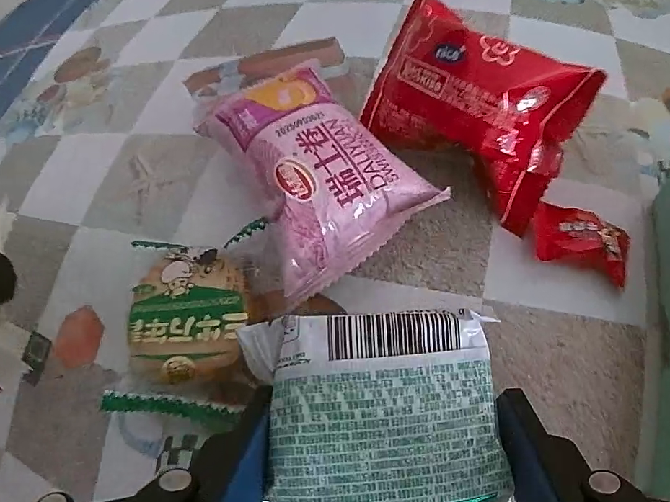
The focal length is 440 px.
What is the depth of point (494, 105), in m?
0.135
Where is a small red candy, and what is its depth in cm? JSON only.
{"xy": [578, 236], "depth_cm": 15.2}
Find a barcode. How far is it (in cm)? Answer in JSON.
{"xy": [358, 334], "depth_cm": 10.7}
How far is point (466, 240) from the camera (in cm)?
17.0
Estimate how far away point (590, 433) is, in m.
0.137
